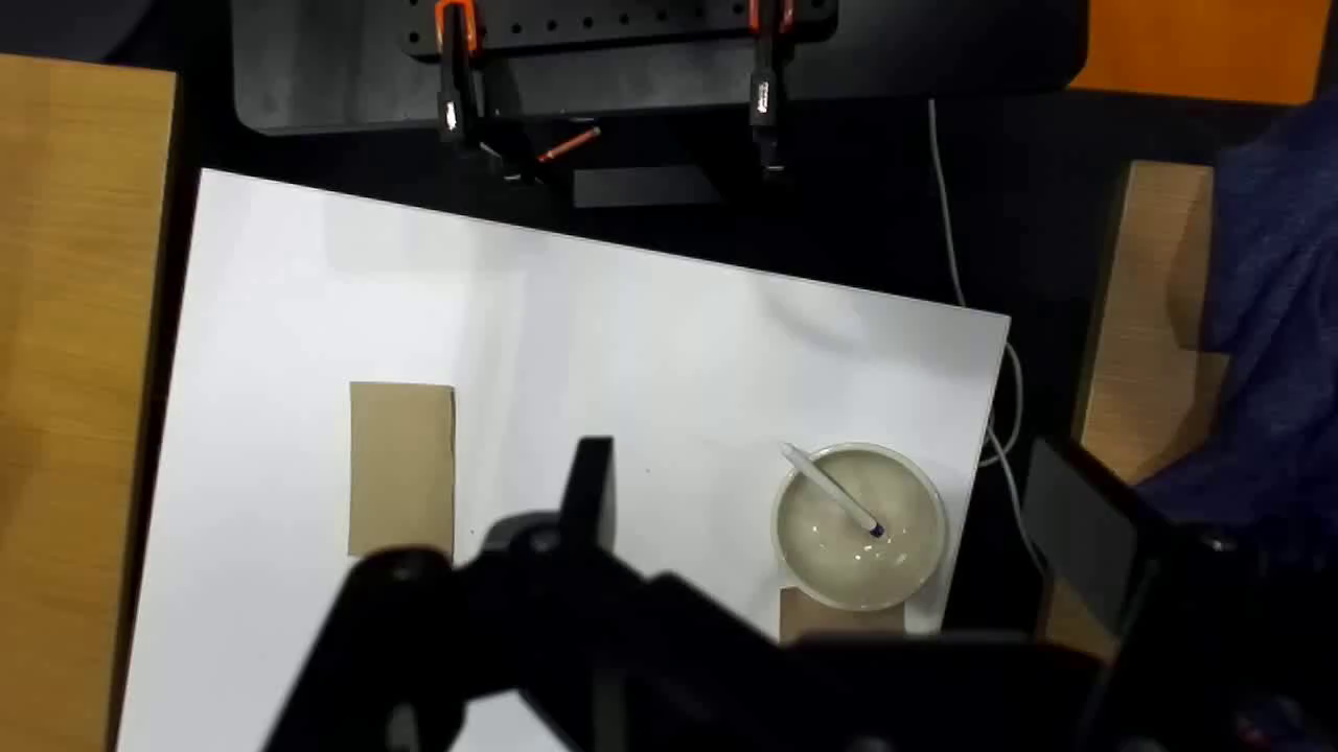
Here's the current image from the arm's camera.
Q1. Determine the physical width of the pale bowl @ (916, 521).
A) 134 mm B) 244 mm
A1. A

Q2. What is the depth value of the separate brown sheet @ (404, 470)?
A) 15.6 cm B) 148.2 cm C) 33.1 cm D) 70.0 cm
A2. D

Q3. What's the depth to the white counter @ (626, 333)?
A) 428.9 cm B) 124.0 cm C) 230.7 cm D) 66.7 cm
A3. D

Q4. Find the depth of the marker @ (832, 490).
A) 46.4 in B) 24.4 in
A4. B

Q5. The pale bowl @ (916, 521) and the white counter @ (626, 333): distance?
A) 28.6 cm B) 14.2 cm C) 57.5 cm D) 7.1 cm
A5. A

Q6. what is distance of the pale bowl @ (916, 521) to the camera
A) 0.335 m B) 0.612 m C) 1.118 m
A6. B

